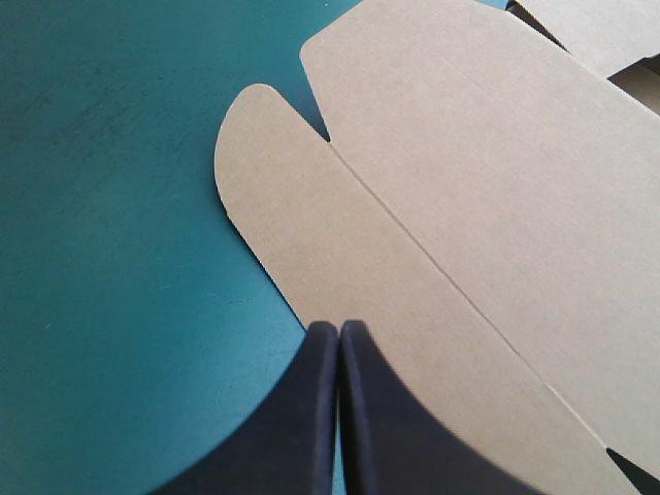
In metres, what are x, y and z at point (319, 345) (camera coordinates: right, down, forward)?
(-0.002, 0.025, 0.104)

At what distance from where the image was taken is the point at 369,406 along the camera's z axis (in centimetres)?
8.2

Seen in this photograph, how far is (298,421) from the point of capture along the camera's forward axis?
0.078 metres

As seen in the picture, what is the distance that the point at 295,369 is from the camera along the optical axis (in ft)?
0.309

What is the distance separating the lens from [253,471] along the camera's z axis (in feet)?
0.210

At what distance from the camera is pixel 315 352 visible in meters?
0.101

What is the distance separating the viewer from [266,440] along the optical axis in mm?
72

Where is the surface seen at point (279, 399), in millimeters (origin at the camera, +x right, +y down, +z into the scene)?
(-8, 29, 84)

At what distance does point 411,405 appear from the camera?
0.272 feet

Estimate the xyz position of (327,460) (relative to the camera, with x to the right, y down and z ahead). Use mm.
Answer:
(0, 32, 68)

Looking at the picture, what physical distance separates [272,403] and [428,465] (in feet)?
0.093

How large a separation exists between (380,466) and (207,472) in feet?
0.071

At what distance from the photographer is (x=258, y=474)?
63 mm

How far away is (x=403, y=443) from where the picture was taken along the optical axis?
71mm
